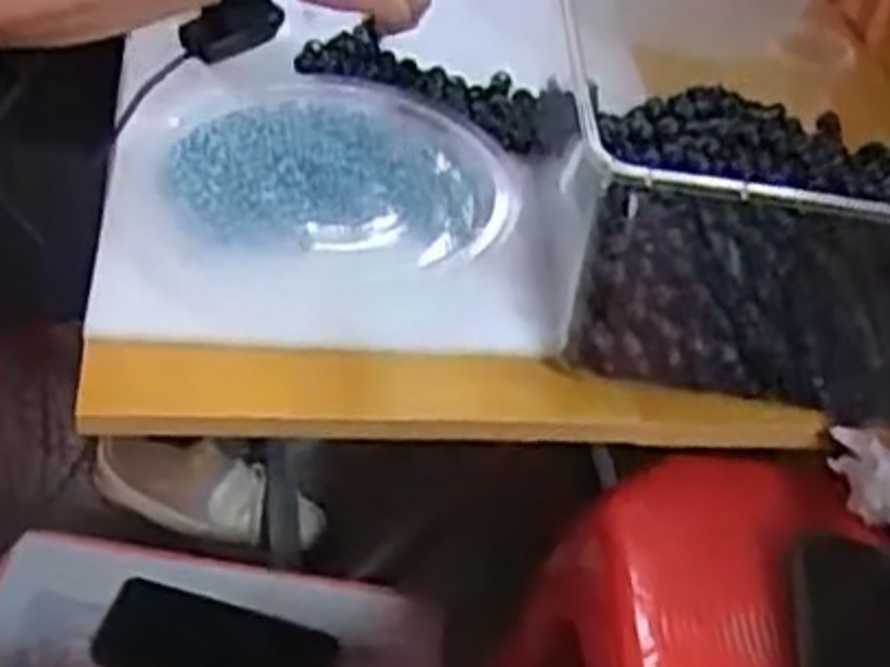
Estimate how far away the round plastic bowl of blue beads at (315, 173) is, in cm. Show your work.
Opposite edges: (159, 164), (517, 201)
Real span ≈ 22.9 cm
Apparent span = sqrt((517 - 159)^2 + (201 - 164)^2) = 360 px
Focal length ≈ 1310 px
Depth = focal length * real span / apparent span = 1310 * 22.9 / 360 = 83.3 cm
